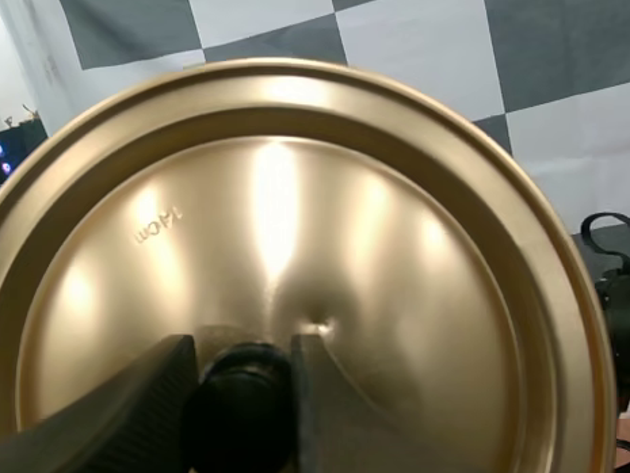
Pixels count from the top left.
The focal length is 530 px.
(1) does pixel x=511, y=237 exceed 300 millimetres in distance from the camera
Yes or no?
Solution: no
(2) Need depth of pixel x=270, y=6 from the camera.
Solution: ~597 millimetres
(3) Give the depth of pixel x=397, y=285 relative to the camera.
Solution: ~146 millimetres
